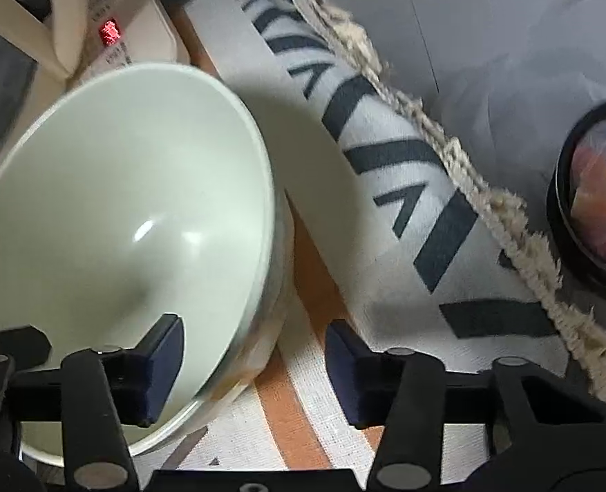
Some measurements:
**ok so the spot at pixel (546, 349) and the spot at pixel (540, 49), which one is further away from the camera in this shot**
the spot at pixel (540, 49)

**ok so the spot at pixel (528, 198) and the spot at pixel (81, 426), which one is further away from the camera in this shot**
the spot at pixel (528, 198)

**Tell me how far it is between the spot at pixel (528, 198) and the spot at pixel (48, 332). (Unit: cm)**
~58.5cm

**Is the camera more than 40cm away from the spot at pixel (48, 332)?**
nope

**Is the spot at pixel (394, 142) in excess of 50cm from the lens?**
nope

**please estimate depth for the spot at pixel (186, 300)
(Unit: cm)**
~23.0cm

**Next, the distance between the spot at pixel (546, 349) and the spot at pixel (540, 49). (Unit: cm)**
~64.1cm

